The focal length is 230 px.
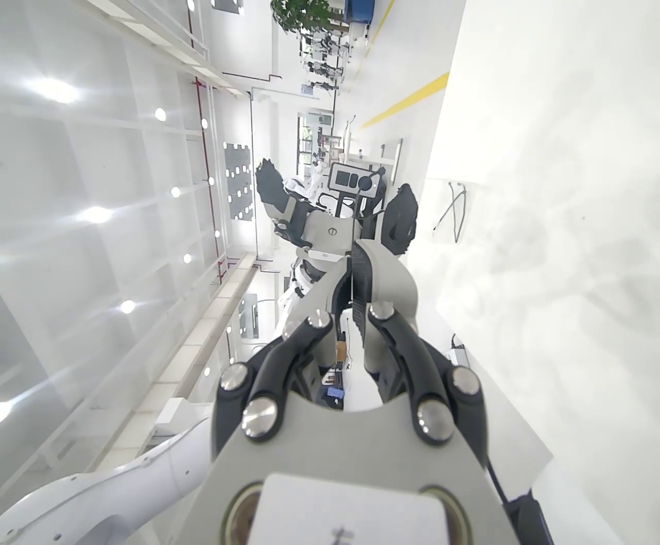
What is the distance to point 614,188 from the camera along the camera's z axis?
0.169 metres

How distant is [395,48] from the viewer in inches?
111.17

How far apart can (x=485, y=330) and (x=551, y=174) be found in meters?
0.180

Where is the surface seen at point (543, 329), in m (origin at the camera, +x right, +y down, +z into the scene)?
(0.178, 0.069, 0.212)

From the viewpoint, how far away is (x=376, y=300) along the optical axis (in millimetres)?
93

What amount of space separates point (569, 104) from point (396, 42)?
3603mm

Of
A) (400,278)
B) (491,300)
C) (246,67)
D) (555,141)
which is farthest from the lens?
(246,67)

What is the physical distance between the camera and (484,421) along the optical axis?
0.199 ft

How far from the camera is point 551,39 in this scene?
0.225 m

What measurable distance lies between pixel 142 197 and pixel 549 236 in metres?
5.927

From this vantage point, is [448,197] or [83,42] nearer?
[448,197]

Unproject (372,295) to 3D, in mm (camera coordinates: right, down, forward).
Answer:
(9, 17, 94)

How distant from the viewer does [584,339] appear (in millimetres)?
181

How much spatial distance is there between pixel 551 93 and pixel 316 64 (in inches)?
267.40

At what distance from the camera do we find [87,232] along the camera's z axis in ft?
11.692

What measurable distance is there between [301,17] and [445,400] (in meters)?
6.489

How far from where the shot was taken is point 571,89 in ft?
0.669

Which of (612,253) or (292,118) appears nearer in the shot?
(612,253)

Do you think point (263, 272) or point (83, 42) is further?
point (263, 272)

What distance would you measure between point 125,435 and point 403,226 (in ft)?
20.637

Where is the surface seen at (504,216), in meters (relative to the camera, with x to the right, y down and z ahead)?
(0.178, -0.044, 0.264)

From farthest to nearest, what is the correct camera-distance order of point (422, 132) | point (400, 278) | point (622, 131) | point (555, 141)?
point (422, 132), point (555, 141), point (622, 131), point (400, 278)

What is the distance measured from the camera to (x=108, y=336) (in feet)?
12.738
